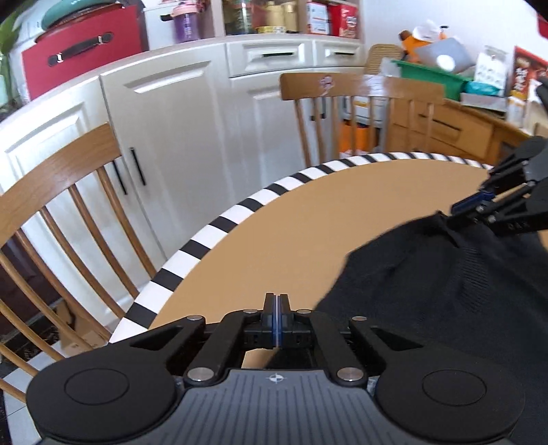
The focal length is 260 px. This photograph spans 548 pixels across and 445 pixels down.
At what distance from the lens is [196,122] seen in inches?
30.78

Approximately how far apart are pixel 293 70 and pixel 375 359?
3.690ft

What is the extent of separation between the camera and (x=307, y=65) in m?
0.912

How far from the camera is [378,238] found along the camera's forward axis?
9.37 inches

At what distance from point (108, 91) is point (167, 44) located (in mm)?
268

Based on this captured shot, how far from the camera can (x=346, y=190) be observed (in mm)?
321

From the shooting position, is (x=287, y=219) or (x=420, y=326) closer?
(x=420, y=326)

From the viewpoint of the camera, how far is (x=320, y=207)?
29.5 centimetres

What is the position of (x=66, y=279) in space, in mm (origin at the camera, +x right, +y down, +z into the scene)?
(-770, 130, 708)

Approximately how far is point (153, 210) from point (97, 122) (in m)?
0.382

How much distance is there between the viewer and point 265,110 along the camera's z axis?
0.921 meters

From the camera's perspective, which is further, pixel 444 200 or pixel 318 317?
pixel 444 200

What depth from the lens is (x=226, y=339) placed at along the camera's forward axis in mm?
81

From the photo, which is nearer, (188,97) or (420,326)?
(420,326)

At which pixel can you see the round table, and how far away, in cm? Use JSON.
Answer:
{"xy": [274, 240], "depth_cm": 25.8}

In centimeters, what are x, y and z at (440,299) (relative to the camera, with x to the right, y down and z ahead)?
(13.9, 4.6, 18.0)

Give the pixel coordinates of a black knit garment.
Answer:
(445, 291)

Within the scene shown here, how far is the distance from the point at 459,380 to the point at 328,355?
1.58 inches

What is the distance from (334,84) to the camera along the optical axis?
1.635ft
